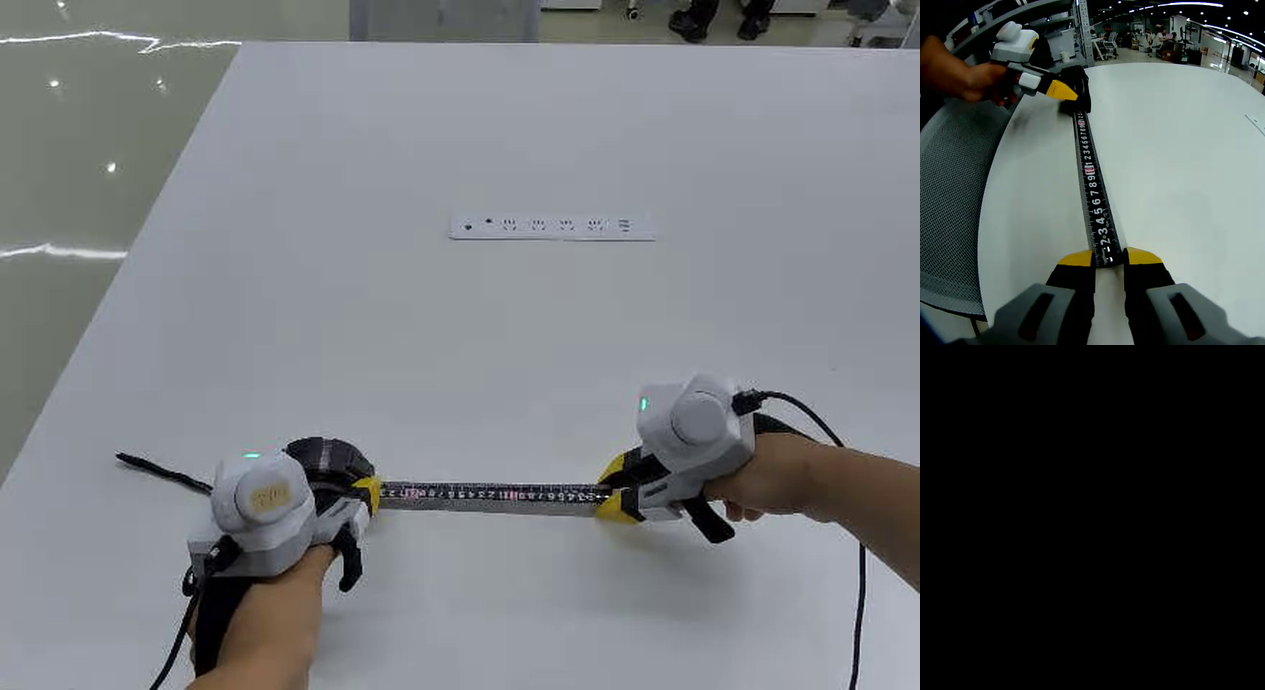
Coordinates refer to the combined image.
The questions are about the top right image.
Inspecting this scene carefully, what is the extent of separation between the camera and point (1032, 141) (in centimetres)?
24.7

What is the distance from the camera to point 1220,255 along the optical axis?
9.3 centimetres

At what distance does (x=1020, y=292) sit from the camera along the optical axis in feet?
0.35

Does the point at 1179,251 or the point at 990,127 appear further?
the point at 990,127

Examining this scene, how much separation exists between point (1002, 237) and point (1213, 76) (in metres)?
0.85

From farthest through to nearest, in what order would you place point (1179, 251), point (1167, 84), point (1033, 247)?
1. point (1167, 84)
2. point (1033, 247)
3. point (1179, 251)

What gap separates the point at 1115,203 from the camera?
15.2 centimetres

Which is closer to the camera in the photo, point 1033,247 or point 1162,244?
point 1162,244

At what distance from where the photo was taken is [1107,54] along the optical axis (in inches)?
130.38

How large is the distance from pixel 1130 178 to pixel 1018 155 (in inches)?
7.22

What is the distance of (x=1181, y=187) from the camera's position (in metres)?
0.15

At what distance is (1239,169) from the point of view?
141 mm

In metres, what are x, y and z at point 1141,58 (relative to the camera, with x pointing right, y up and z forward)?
(1.247, 3.221, 3.212)

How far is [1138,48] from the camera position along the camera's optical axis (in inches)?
150.37

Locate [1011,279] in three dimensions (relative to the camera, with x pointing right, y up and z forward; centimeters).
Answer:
(-9.3, -11.3, 11.8)

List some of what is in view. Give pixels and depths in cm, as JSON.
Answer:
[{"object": "blade", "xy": [1093, 188], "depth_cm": 15.6}]

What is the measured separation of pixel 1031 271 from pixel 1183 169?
0.21 meters

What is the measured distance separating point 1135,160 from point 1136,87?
9.30 inches
